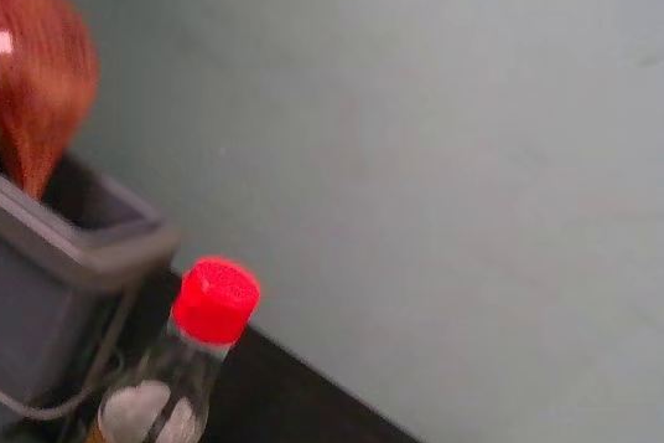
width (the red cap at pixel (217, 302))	3 centimetres
